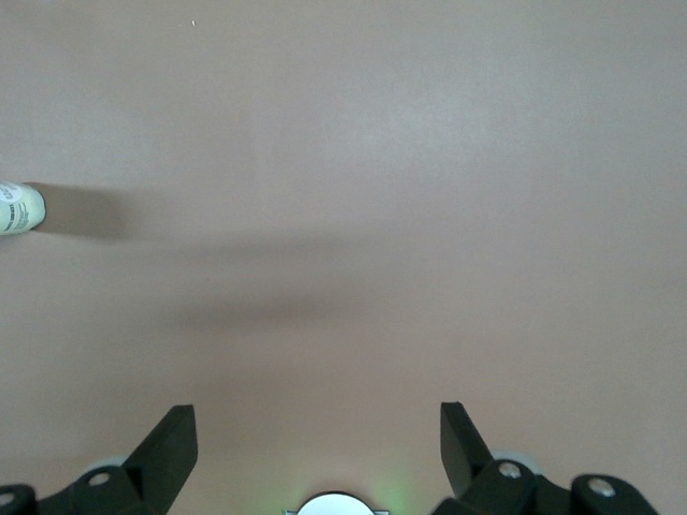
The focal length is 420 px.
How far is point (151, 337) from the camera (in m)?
0.672
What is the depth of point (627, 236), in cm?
61.1
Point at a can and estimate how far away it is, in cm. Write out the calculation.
Location: (19, 207)
Edges: (23, 184), (23, 232)
Apparent span = 232 - 184 = 48 px
True span ≈ 6.9 cm
Distance = focal length × true span / apparent span = 420 × 6.9 / 48 = 60.4 cm
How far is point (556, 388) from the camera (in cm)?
66.6
